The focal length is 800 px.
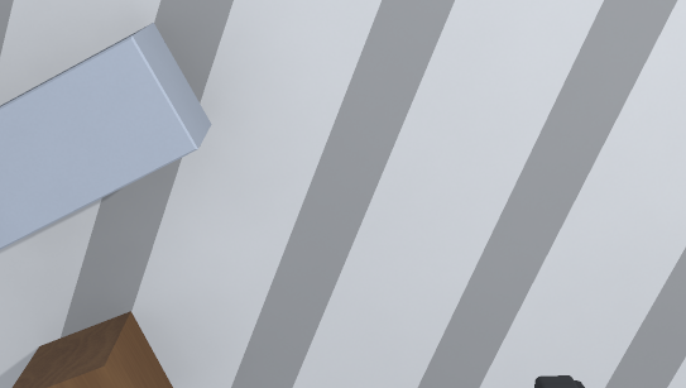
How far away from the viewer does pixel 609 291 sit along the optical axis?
256 millimetres

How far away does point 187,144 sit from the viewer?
0.681 ft

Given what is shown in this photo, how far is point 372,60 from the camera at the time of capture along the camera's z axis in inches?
9.05

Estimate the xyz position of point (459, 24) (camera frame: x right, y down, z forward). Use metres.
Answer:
(0.033, -0.048, 0.227)

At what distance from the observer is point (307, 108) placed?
0.768 feet

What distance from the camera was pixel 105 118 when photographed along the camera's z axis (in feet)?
0.67

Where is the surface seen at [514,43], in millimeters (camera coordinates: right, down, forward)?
(49, -43, 230)

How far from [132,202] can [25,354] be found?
6.6 centimetres

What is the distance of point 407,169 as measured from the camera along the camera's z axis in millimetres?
241

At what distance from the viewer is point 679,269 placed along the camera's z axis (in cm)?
25.4

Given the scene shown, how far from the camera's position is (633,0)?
227 mm

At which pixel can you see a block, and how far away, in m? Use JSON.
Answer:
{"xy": [57, 147], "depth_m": 0.207}

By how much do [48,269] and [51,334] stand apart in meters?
0.02
